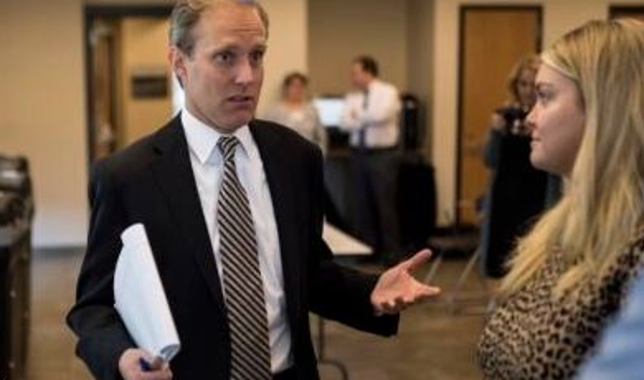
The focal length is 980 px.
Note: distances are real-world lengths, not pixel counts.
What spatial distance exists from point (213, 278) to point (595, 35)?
2.37 ft

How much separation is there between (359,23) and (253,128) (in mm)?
7882

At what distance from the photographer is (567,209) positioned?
1523 millimetres

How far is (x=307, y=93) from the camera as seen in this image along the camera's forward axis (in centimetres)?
906

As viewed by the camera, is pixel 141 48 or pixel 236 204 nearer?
pixel 236 204

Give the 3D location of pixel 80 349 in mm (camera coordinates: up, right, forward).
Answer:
(-279, -423, 1680)

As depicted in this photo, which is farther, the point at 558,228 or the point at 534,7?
the point at 534,7

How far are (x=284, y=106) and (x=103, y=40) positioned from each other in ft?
13.5

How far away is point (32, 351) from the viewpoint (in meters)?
5.58

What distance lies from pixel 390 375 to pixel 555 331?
4.00 meters

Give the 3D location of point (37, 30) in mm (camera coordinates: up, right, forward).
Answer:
(1421, -2531, 8578)

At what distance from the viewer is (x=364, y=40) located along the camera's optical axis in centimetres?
959

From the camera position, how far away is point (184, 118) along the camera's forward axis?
181 centimetres

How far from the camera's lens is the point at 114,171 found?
1717 mm

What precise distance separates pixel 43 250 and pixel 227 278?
25.0 feet

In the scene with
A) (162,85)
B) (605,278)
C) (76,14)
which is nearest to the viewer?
(605,278)

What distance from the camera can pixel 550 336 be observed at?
1.40 meters

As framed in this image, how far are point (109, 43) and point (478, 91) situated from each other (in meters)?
4.74

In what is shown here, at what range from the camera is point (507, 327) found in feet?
4.94

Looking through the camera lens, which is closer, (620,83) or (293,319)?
(620,83)

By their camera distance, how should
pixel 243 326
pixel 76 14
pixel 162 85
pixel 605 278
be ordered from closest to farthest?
pixel 605 278 → pixel 243 326 → pixel 76 14 → pixel 162 85

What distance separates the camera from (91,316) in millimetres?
1697

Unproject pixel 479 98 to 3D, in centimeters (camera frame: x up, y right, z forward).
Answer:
(83, 142, 912)
